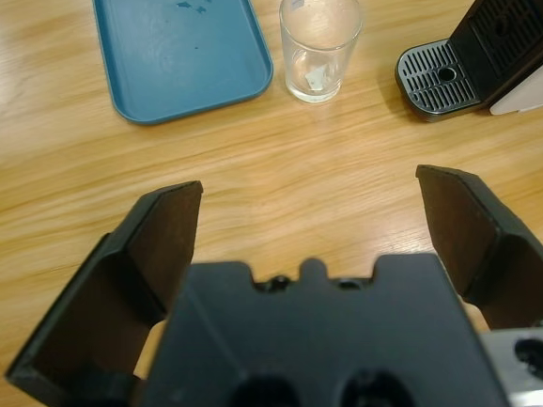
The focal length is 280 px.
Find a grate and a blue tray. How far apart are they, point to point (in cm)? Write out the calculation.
Grate: at (506, 24), depth ≈ 24.2 cm
Blue tray: at (182, 43), depth ≈ 31.4 cm
Difference across the image ≈ 31.7 cm
Depth difference = 31.4 - 24.2 = 7.2 cm
Total distance = √(difference across the image² + depth difference²) = √(31.7² + 7.2²) = 32.5 cm
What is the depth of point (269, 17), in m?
0.332
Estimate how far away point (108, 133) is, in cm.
28.8
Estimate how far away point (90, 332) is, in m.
0.064
